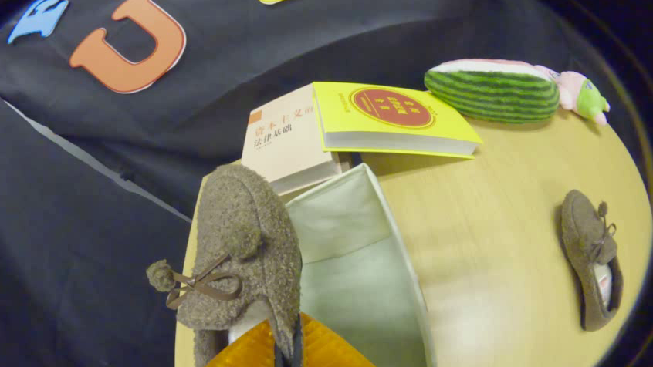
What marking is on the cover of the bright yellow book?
It has a red, roundish emblem with yellow characters inside.
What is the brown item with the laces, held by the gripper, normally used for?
Wearing on a foot
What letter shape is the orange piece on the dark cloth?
The letter U
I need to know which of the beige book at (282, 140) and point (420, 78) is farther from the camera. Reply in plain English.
Point (420, 78).
